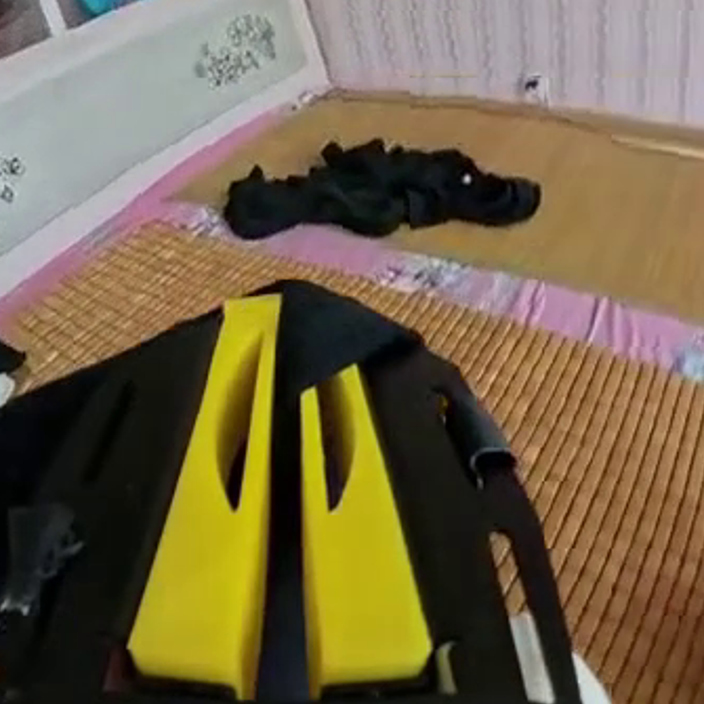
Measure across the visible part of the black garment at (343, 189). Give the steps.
True size ~ 67.6 cm
Edges: (227, 191), (536, 186)
Size in the image = sqrt((536 - 227)**2 + (191 - 186)**2) = 309 px
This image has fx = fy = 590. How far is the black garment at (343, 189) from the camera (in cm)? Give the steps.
Depth = focal length * true size / size in the image = 590 * 67.6 / 309 = 129.1 cm
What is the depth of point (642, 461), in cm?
63.9
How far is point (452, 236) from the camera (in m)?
1.10
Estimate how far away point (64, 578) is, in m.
0.07
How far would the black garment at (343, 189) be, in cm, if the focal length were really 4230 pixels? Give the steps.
Depth = focal length * true size / size in the image = 4230 * 67.6 / 309 = 925.4 cm
